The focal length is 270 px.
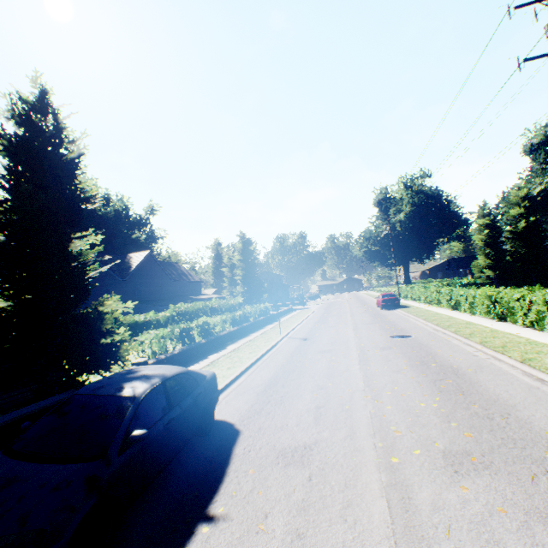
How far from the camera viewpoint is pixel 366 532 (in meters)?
3.25

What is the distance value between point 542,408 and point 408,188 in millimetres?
52281

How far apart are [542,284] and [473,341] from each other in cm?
3789

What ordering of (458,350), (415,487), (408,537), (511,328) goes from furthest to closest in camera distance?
(511,328)
(458,350)
(415,487)
(408,537)

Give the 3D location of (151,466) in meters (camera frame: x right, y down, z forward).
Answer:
(-1.87, 2.93, 4.18)

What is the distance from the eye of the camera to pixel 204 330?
52.7 feet

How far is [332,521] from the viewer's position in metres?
3.46

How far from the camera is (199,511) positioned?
3863 mm

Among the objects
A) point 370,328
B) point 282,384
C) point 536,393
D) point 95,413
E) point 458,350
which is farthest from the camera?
point 370,328

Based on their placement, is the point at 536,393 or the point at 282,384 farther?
the point at 282,384

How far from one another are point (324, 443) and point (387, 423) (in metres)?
1.47

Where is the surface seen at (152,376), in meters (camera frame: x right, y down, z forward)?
(-2.30, 1.94, 5.20)

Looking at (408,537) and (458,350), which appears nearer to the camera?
(408,537)

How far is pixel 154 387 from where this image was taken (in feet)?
15.8

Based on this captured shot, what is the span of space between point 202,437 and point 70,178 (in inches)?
352

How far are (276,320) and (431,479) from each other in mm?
24574

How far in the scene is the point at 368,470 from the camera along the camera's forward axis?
170 inches

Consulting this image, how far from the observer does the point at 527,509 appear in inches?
130

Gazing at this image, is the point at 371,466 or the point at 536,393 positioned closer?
the point at 371,466

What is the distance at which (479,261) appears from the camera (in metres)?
37.8

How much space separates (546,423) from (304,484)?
4.69 m

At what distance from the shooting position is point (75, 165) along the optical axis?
9969mm

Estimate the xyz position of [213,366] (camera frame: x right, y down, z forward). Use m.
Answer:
(-2.61, 3.98, 11.85)
